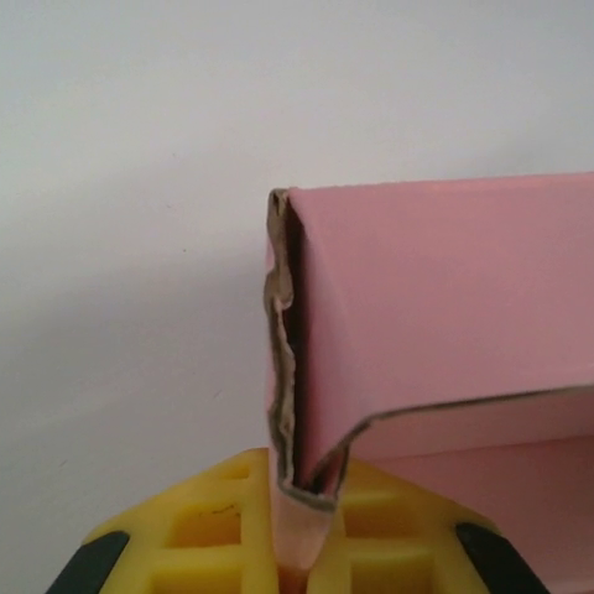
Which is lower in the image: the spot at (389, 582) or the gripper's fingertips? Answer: The spot at (389, 582)
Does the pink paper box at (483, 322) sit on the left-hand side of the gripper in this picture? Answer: No
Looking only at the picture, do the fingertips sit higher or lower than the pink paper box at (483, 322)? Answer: Lower
